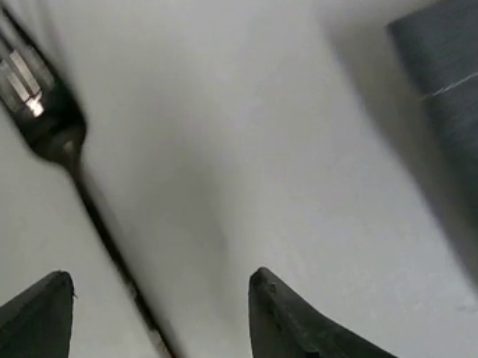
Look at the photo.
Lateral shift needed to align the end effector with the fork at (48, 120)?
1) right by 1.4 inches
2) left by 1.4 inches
2
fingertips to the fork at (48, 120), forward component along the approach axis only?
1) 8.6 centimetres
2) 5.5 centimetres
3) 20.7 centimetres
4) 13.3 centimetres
2
